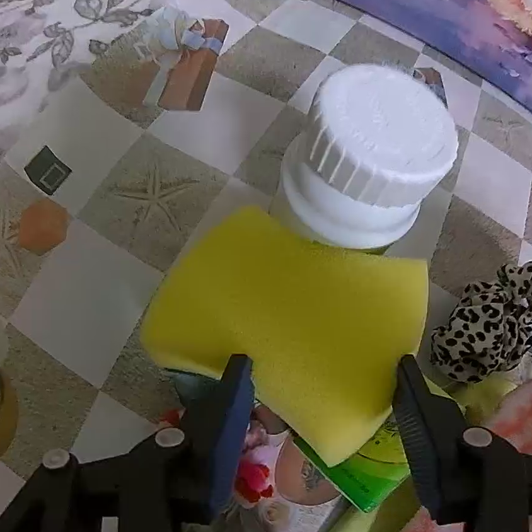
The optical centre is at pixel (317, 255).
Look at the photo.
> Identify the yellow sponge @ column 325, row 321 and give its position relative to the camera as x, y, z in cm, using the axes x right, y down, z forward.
(0.2, 1.8, 12.6)
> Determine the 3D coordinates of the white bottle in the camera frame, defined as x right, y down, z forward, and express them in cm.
(1.8, -3.7, 11.2)
